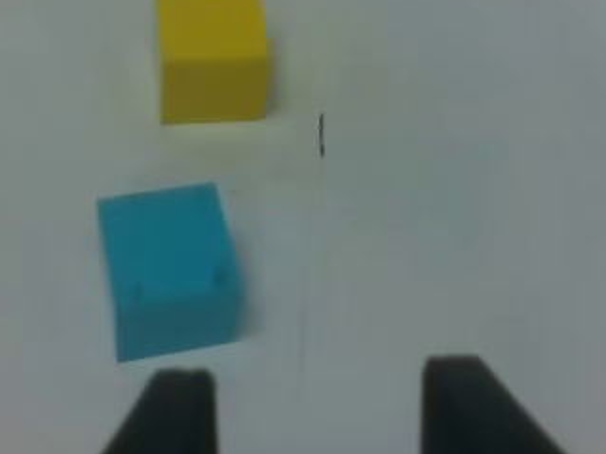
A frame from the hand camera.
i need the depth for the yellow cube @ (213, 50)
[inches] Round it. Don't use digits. Seventeen inches.
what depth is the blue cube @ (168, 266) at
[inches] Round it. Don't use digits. Fourteen inches.
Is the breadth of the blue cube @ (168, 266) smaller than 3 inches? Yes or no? Yes.
